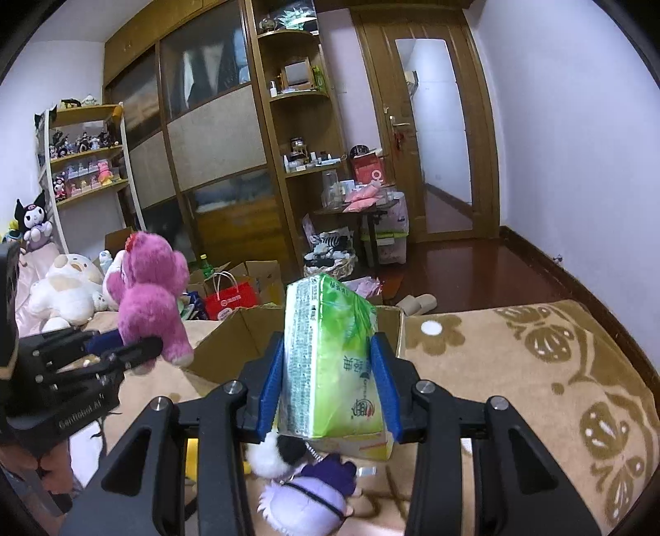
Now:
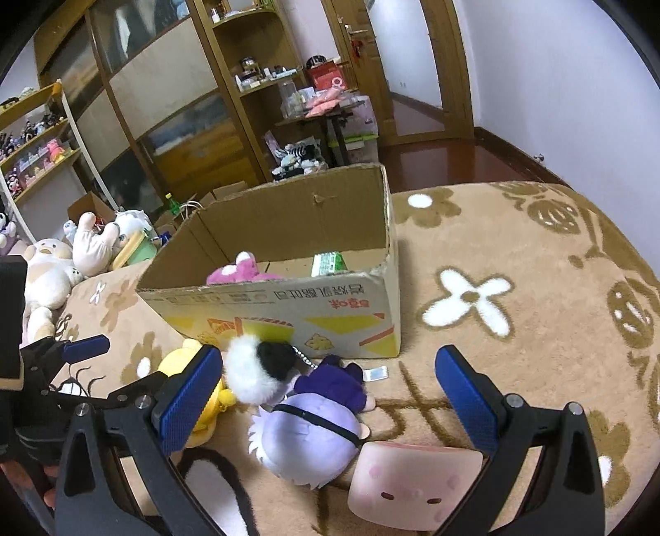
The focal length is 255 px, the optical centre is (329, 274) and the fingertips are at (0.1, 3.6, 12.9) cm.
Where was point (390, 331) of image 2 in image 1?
[384, 443]
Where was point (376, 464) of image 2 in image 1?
[353, 532]
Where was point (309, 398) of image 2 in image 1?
[312, 481]
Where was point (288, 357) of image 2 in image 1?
[300, 449]
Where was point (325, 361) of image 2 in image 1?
[329, 456]
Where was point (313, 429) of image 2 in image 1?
[311, 503]
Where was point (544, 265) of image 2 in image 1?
[526, 394]
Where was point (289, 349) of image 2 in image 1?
[302, 443]
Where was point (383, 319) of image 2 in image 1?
[380, 437]
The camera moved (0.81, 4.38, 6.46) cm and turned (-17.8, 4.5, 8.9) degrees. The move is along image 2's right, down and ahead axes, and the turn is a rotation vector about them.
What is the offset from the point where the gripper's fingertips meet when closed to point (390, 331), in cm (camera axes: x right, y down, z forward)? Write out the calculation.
In image 1: (384, 443)
Lens distortion: too large to triangulate
Depth by eye ≈ 17.3 cm
Right of the camera ≈ 4.3 cm
Down from the camera ≈ 4.0 cm
From the fingertips = (right, down, depth) - fingertips = (4.3, 4.0, 17.3) - (0.1, 3.6, 12.9) = (4.2, 0.4, 4.4) cm
Would the fingertips close on that exact spot? no
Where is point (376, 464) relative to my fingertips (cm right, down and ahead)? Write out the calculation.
In image 1: (353, 532)
Lens distortion: too large to triangulate
Depth by eye ≈ 11.2 cm
Right of the camera ≈ 2.7 cm
Down from the camera ≈ 10.7 cm
From the fingertips = (right, down, depth) - fingertips = (2.7, 10.7, 11.2) - (0.1, 3.6, 12.9) = (2.6, 7.1, -1.7) cm
Would the fingertips close on that exact spot? no
